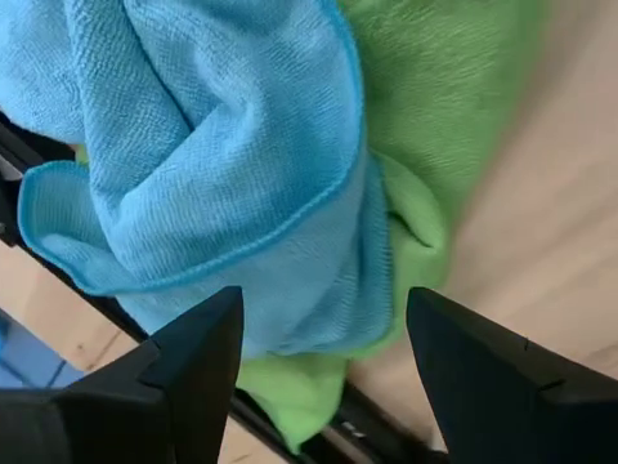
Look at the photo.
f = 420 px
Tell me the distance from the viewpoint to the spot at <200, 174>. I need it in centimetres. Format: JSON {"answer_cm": 14.1}
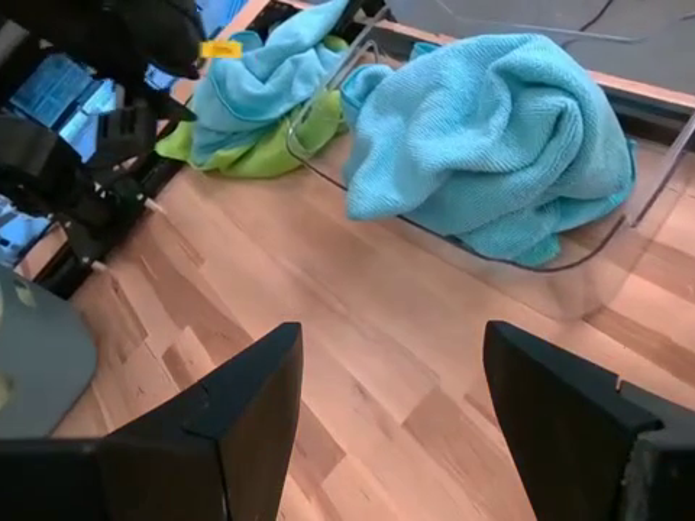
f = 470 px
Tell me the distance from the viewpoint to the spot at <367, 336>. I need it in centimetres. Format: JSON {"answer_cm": 38.1}
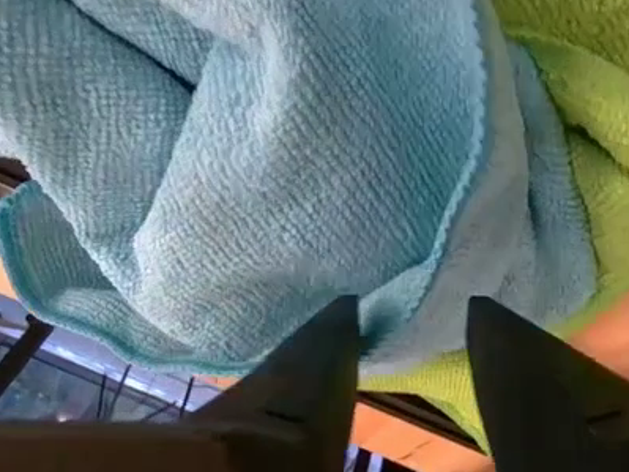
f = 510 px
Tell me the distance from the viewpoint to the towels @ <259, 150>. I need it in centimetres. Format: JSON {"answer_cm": 9.7}
